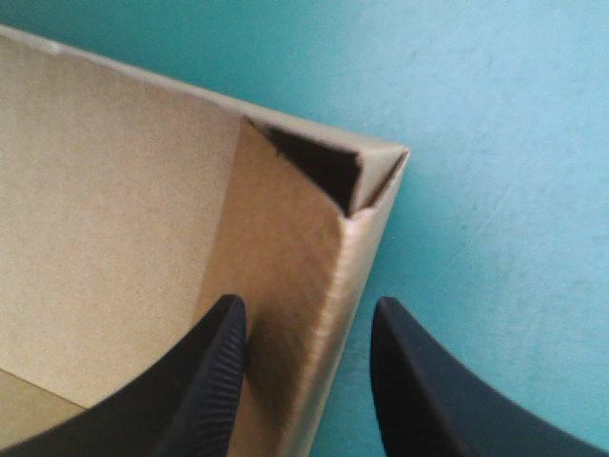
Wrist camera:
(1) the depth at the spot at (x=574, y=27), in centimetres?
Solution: Maybe 19.1 cm.
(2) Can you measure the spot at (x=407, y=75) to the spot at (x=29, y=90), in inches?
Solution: Roughly 7.3 in in a straight line.
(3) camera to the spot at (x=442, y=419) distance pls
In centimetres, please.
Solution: 6.9 cm, roughly.
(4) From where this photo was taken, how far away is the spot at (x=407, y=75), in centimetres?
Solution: 20.8 cm, roughly.
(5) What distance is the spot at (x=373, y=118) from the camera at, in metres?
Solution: I'd say 0.213 m.
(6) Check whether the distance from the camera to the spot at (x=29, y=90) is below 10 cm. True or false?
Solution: false
